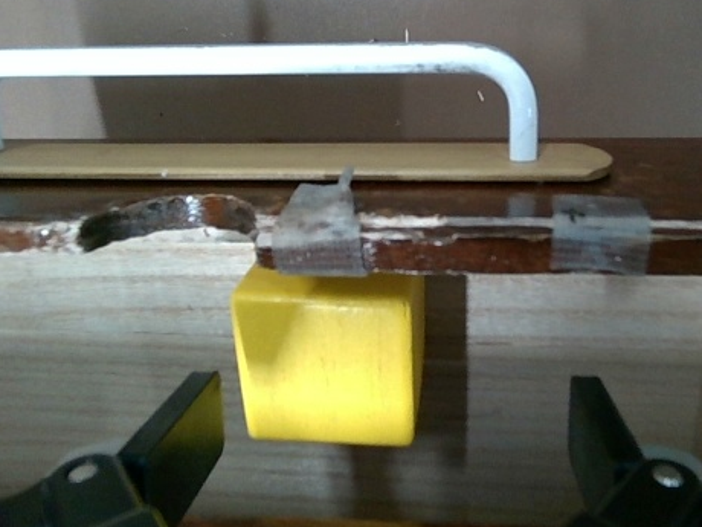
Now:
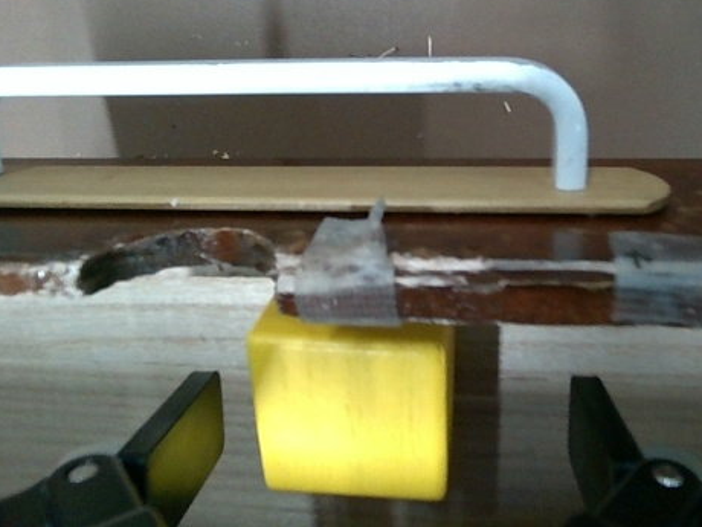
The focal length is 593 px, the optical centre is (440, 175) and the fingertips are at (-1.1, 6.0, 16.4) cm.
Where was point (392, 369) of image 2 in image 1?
[362, 323]
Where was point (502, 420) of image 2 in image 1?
[470, 383]
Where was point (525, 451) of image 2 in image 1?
[492, 412]
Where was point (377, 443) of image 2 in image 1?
[350, 393]
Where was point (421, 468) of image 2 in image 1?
[390, 415]
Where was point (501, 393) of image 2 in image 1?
[469, 357]
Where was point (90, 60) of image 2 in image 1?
[81, 46]
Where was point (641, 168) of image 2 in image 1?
[590, 144]
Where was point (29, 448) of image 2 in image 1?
[25, 415]
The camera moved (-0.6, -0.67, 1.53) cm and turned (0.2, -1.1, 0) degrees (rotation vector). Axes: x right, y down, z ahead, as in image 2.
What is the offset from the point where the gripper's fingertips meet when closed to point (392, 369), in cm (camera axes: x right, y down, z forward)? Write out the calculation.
Same point in image 1: (362, 323)
Lens distortion: small
With the camera's turn undone = (362, 323) rotated by (-0.2, 1.1, 0) degrees = (373, 325)
Parallax in y = 325 - 369 = -44 px
Pixels from centre = 325 - 175 = 150 px
Depth = (focal length × move down - pixels from centre × move ahead) / parallax = (593 × (-0.67) - 150 × 1.53) / (-44) = (-397.31 - 229.5) / (-44) = -626.81 / (-44) = 14.2 cm
Right of the camera = (x - centre x) × depth / focal length = (392 - 440) × 14.2 / 593 = -1.1 cm
Down from the camera = (y - centre y) × depth / focal length = (369 - 175) × 14.2 / 593 = 4.6 cm
Offset = (right, down, depth) - fingertips = (-1.1, 4.6, 14.2) - (-1.1, 6.0, 16.4) = (0.0, -1.4, -2.2) cm
Between the fingers? maybe
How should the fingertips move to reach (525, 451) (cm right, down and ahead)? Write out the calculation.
Same point in image 1: (492, 412)
Lens distortion: small
With the camera's turn undone = (492, 412) rotated by (-0.2, 1.1, 0) degrees = (504, 415)
Parallax in y = 415 - 451 = -36 px
Pixels from centre = 415 - 175 = 240 px
Depth = (focal length × move down - pixels from centre × move ahead) / parallax = (593 × (-0.67) - 240 × 1.53) / (-36) = (-397.31 - 367.2) / (-36) = -764.51 / (-36) = 21.2 cm
Right of the camera = (x - centre x) × depth / focal length = (525 - 440) × 21.2 / 593 = 3.0 cm
Down from the camera = (y - centre y) × depth / focal length = (451 - 175) × 21.2 / 593 = 9.9 cm
Offset = (right, down, depth) - fingertips = (3.0, 9.9, 21.2) - (-1.1, 6.0, 16.4) = (4.1, 3.9, 4.8) cm
Between the fingers? no
